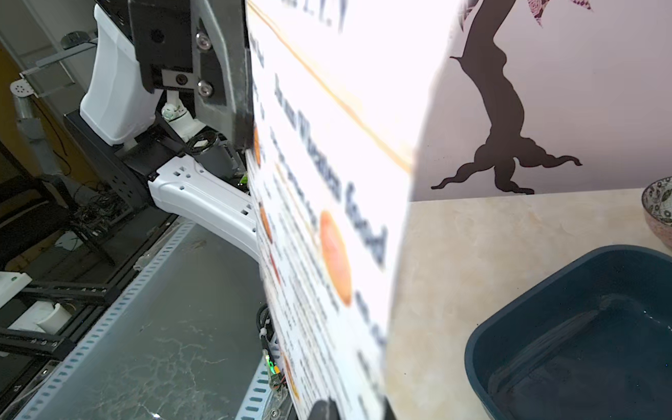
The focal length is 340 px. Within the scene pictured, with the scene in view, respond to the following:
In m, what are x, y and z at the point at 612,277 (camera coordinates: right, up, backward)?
(0.308, -0.070, -0.367)

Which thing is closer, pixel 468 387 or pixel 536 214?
pixel 468 387

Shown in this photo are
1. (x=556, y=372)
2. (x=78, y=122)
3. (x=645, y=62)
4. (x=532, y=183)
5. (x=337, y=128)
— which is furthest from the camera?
(x=532, y=183)

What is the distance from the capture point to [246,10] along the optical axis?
142 millimetres

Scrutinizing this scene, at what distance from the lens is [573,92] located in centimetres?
51.8

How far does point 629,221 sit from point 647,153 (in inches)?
5.67

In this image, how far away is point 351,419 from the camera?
7.1 centimetres

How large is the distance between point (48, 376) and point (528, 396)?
71.0cm

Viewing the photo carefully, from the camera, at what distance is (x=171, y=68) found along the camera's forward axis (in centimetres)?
20.7

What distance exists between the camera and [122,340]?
58.6cm

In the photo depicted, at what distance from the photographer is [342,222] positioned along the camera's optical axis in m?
0.064

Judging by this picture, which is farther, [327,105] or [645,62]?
[645,62]

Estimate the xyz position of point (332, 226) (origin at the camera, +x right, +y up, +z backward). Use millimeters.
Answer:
(-1, -3, -69)

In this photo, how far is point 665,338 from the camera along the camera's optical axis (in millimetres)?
336

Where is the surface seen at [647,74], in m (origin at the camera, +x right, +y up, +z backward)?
(0.443, 0.179, -0.475)

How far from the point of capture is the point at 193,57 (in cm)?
17.2

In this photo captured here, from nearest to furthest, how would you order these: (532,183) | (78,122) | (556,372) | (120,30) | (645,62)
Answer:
(120,30), (556,372), (78,122), (645,62), (532,183)

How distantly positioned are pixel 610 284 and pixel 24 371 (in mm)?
899

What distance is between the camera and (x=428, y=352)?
0.414 m

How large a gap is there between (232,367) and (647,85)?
702 mm

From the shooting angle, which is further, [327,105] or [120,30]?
[120,30]

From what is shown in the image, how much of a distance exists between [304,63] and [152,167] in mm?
425

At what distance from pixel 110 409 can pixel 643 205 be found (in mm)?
756
